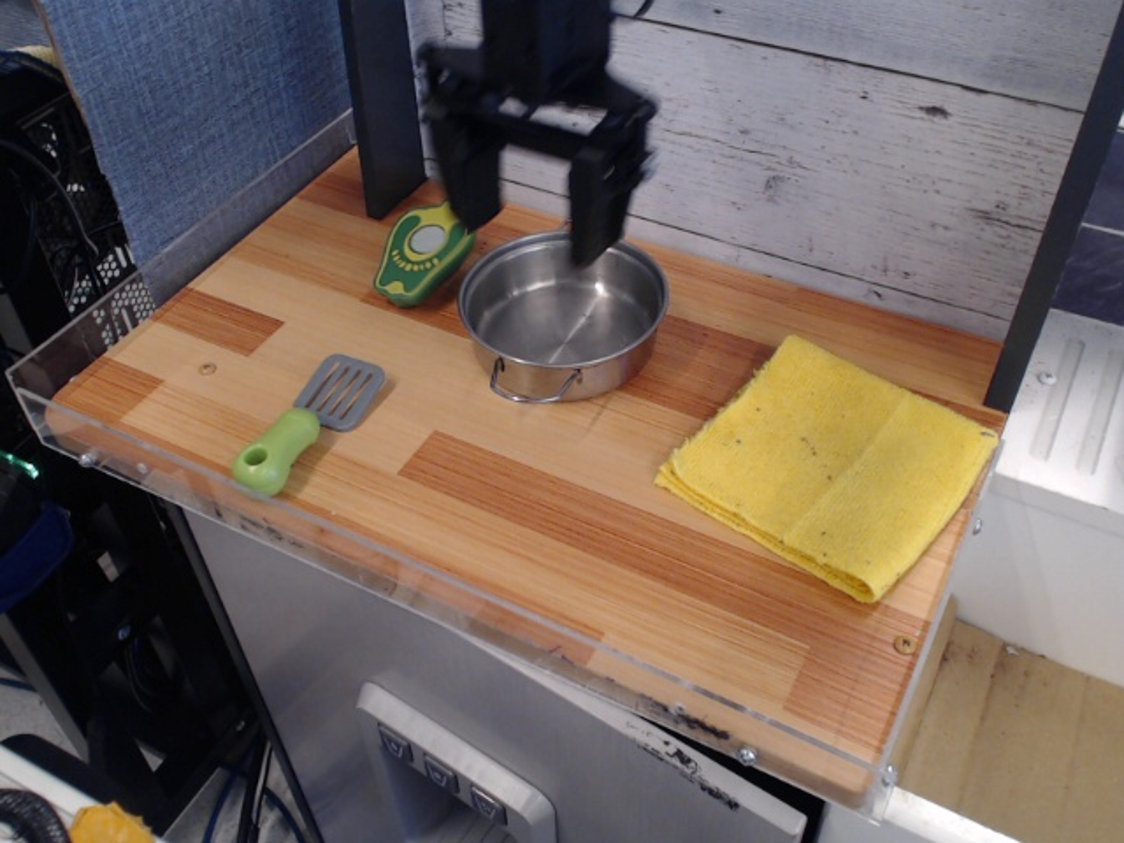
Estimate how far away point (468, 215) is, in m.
0.431
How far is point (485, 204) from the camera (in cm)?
43.9
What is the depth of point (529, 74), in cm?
37.2
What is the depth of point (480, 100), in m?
0.414
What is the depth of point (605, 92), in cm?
37.6
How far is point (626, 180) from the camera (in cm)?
38.3
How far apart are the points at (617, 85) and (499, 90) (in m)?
0.042
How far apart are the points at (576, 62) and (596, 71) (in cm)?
0.9
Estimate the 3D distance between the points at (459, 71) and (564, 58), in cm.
4.2
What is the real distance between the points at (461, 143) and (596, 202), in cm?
6.4
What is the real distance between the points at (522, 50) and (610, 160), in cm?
4.8
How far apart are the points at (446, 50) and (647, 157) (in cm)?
9.3
